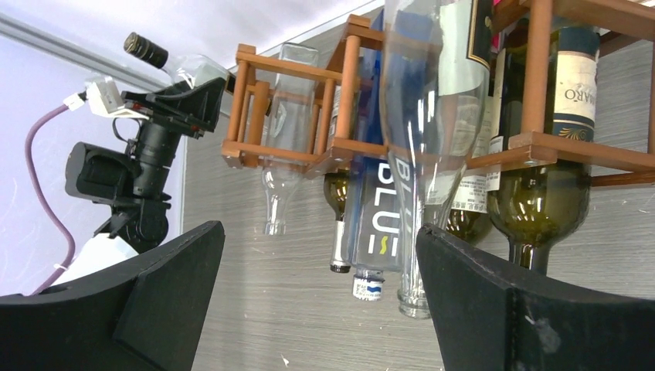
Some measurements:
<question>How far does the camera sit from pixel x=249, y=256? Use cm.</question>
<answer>66.5 cm</answer>
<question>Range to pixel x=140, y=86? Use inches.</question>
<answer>32.6 in</answer>
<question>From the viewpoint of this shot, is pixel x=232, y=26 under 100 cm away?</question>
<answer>Yes</answer>
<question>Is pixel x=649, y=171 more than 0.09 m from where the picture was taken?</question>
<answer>Yes</answer>
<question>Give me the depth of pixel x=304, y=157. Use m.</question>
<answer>0.387 m</answer>
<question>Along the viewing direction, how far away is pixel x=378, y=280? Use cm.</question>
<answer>34.8 cm</answer>
